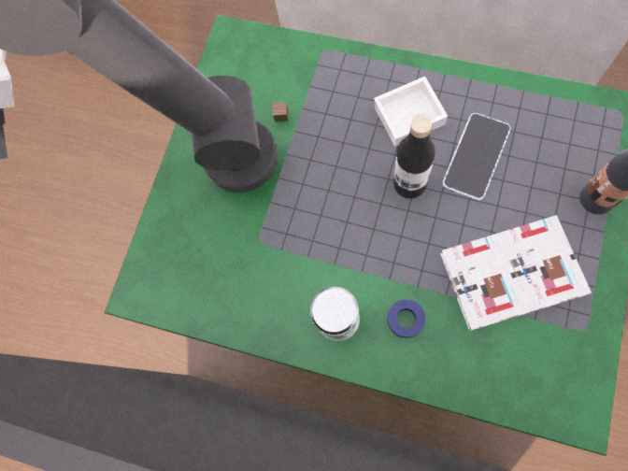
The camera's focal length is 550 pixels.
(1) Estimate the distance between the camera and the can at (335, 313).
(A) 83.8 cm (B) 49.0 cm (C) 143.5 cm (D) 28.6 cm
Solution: A
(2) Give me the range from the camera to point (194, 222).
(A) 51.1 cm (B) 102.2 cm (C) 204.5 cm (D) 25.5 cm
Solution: B
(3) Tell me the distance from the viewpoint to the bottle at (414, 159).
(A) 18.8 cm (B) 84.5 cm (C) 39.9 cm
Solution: B
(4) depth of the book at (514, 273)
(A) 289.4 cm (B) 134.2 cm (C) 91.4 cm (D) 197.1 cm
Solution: C
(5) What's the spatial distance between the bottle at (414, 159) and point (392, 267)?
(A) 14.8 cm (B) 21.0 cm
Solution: B
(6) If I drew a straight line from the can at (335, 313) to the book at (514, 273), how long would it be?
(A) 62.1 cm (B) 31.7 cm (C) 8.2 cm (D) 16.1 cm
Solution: B
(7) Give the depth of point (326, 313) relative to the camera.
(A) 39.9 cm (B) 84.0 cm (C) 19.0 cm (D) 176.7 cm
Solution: B
